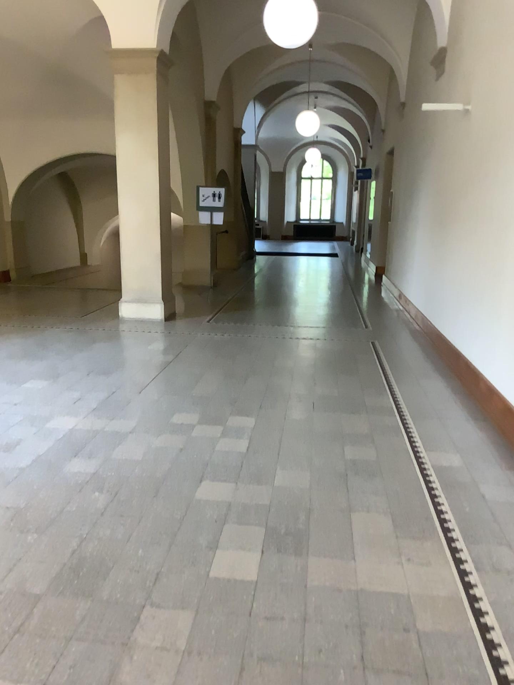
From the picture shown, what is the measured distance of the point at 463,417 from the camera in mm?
4238

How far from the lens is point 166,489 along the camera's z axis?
3.02 meters

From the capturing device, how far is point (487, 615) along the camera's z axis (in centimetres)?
212

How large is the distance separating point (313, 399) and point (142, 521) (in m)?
2.14

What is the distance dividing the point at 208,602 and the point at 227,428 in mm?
1774

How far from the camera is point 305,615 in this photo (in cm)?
212

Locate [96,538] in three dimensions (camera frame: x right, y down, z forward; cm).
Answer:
(-72, 92, 257)

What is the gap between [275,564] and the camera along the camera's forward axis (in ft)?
7.93

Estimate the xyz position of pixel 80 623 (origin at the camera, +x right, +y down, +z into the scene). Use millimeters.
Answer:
(-629, 1034, 2037)

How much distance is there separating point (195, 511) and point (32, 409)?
193 centimetres

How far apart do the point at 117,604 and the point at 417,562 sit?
4.14 ft

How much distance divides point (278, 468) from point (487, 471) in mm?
1238

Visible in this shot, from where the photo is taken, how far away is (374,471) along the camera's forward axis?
332 cm

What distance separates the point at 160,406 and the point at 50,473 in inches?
47.0

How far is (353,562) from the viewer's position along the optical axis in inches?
96.6

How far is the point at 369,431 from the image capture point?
12.9ft

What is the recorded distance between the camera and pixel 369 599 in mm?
2211

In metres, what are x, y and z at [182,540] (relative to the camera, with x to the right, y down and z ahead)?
(-0.33, 0.93, 2.57)
